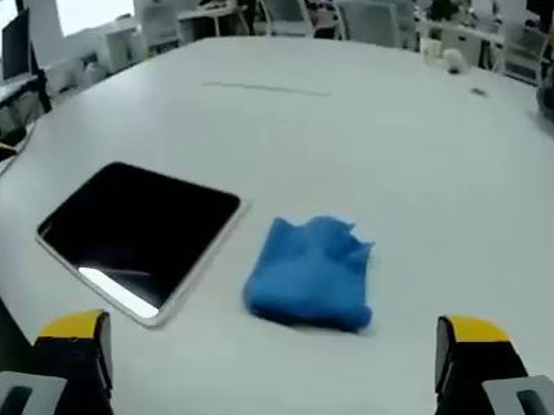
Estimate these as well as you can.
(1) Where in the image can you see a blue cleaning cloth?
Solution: <312, 273>
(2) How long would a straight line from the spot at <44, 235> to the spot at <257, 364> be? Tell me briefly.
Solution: The segment joining the spot at <44, 235> and the spot at <257, 364> has a length of 284mm.
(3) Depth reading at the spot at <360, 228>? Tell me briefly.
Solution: The estimated depth of the spot at <360, 228> from the camera is 270mm.
